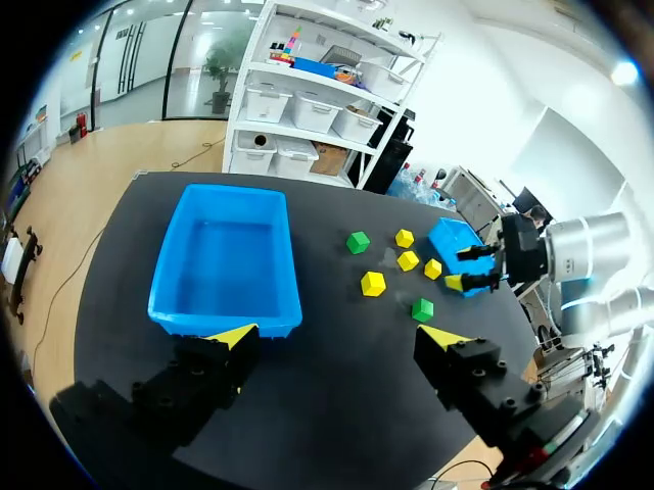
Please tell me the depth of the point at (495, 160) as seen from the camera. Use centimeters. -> 237 cm
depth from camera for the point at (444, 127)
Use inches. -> 75 in
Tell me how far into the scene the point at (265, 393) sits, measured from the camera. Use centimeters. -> 20 cm
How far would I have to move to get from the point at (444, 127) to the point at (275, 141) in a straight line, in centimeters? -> 182 cm
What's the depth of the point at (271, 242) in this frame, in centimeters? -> 36 cm
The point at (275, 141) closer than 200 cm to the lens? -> yes
